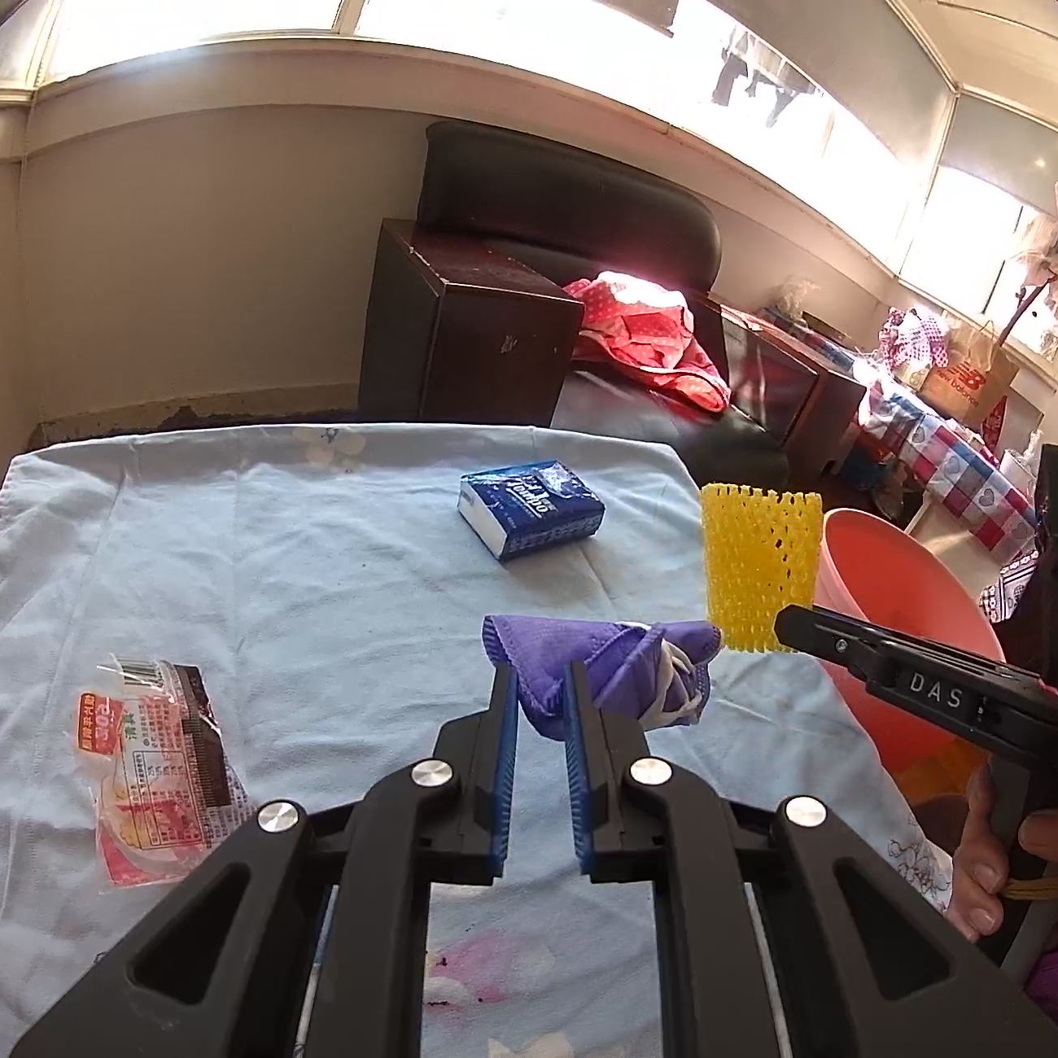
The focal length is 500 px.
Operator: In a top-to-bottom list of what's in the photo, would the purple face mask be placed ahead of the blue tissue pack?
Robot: no
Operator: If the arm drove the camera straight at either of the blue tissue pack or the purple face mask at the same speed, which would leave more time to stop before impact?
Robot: the blue tissue pack
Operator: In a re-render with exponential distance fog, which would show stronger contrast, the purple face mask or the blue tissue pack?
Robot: the purple face mask
